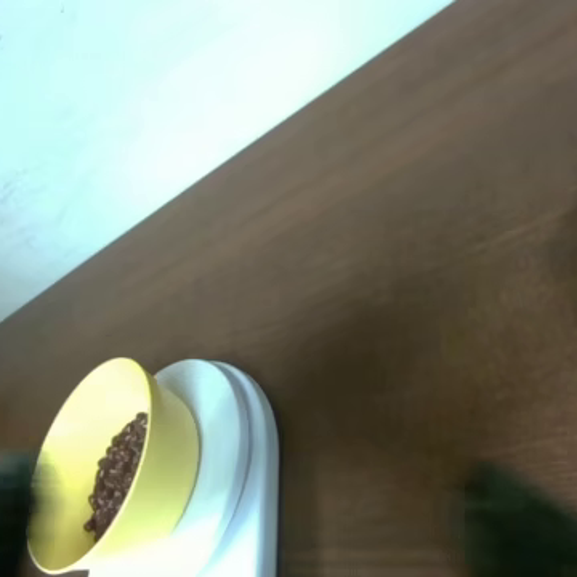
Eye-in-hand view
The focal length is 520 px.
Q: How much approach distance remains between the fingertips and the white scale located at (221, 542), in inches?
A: Around 5 in
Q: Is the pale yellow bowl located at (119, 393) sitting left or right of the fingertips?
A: Left
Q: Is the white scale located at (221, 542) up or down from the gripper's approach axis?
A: Down
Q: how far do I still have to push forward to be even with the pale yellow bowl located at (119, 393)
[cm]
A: Around 21 cm
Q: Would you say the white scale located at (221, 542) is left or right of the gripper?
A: Left
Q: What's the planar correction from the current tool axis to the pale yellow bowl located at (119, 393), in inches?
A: 4 in to the left / 5 in down
